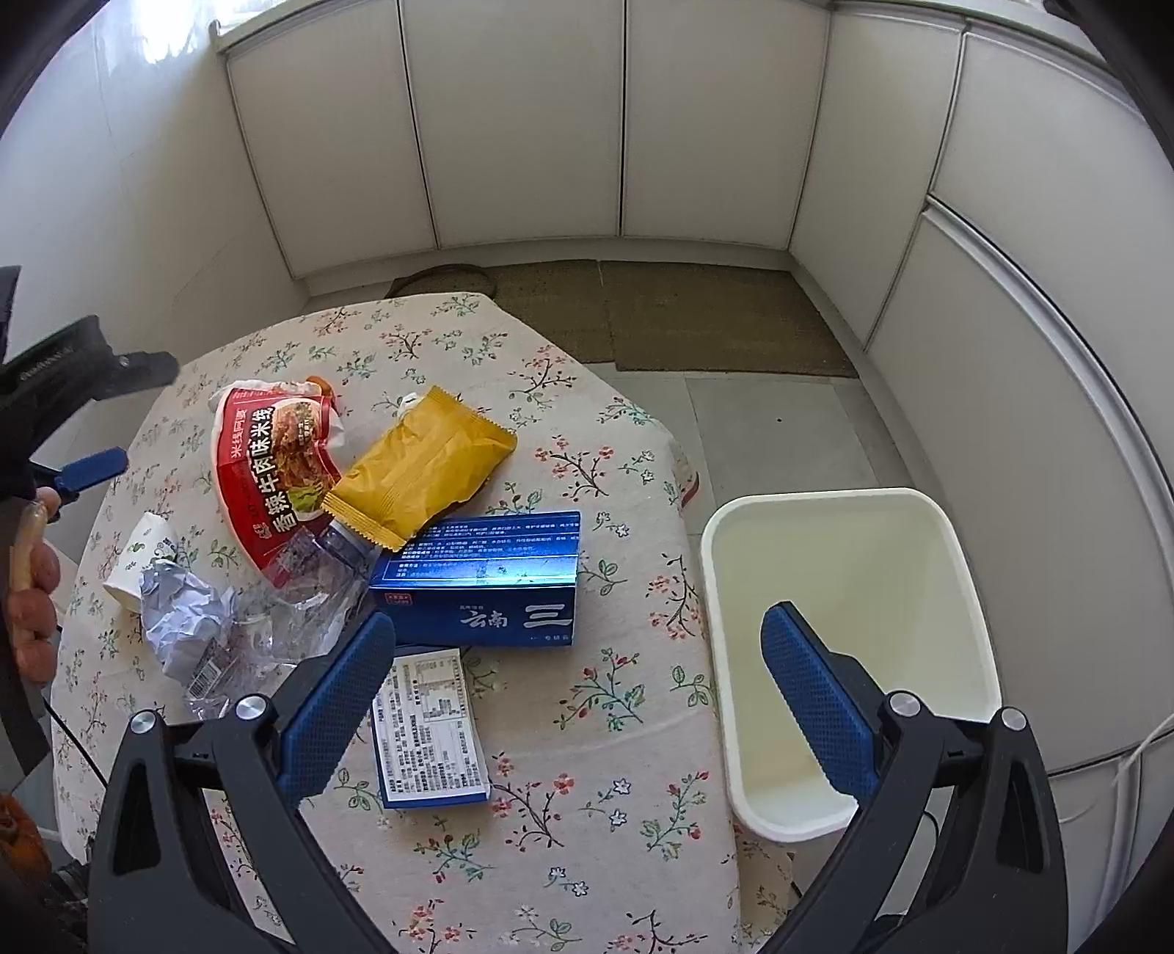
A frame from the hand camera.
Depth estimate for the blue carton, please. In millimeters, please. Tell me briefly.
Depth: 207 mm.
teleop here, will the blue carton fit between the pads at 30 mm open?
No.
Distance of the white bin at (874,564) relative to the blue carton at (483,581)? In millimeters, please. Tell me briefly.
roughly 345 mm
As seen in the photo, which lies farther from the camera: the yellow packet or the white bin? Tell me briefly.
the white bin
